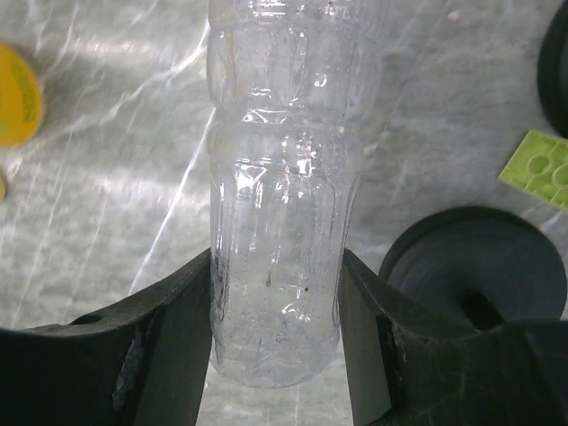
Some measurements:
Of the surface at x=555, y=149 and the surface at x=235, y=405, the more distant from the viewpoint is the surface at x=235, y=405.
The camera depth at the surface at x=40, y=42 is 22 centimetres.
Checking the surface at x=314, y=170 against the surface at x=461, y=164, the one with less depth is the surface at x=314, y=170.
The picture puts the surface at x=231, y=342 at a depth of 13 centimetres.
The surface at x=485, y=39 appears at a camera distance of 19 centimetres.
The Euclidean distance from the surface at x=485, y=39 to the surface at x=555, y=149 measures 7 centimetres.
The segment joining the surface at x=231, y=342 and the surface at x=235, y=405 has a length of 19 centimetres.
